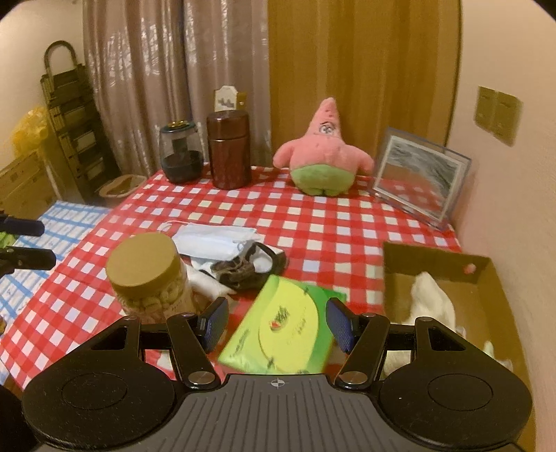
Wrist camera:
the cardboard box @ x=434, y=259 or the green tissue pack @ x=281, y=327 farther away	The cardboard box
foreground pick, the pink star plush @ x=323, y=153 vs the white cloth @ x=434, y=306	The white cloth
the point at x=172, y=133 depth (from camera)	60 cm
depth reading for the red-checked table @ x=313, y=226	52 cm
deeper object, the point at x=436, y=289 vs the point at x=98, y=283	The point at x=98, y=283
foreground pick, the point at x=107, y=66 vs the point at x=426, y=312	The point at x=426, y=312
the point at x=466, y=244 camera depth	45 cm
